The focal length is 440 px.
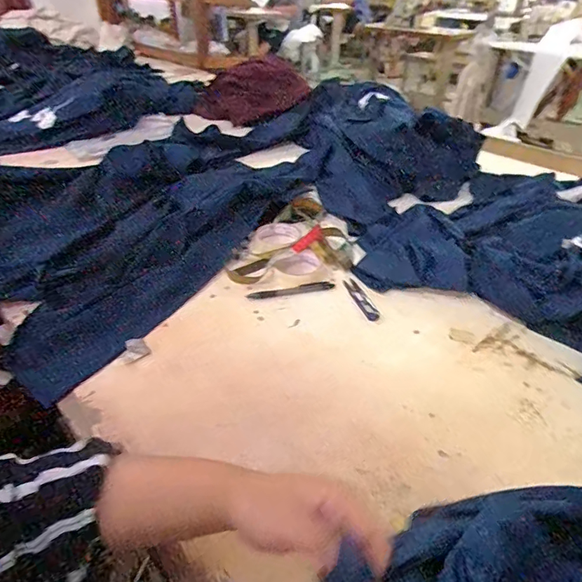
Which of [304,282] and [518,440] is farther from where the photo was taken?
[304,282]

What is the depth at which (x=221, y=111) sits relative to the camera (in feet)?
5.31

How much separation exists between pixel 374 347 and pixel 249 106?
52.03 inches

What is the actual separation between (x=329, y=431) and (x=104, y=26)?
247.1cm

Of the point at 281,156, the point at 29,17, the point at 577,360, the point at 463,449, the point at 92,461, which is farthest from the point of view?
the point at 29,17

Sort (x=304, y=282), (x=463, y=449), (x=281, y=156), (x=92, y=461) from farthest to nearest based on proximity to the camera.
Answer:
(x=281, y=156), (x=304, y=282), (x=463, y=449), (x=92, y=461)

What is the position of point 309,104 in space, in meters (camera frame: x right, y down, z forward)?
(0.052, -0.523, 1.233)

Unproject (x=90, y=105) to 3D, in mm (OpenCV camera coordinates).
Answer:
(-690, -640, 1520)

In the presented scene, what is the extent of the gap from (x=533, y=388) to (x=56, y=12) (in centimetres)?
249.0

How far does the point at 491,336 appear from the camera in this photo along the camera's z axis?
1.981 ft

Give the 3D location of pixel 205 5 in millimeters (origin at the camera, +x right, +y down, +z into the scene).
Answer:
(-401, -1343, 2077)

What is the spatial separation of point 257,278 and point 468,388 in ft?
1.13

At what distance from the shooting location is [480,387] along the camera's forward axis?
0.53m

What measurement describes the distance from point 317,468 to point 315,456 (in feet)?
0.05

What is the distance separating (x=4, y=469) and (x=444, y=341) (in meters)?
0.50

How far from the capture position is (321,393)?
53.0cm

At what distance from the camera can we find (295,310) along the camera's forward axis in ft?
2.13

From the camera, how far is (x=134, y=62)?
6.722 ft

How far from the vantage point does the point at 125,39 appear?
2.38 metres

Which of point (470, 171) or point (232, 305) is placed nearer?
point (232, 305)

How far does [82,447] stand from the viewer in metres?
0.36

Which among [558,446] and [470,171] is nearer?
[558,446]

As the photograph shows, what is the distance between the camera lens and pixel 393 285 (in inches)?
27.45
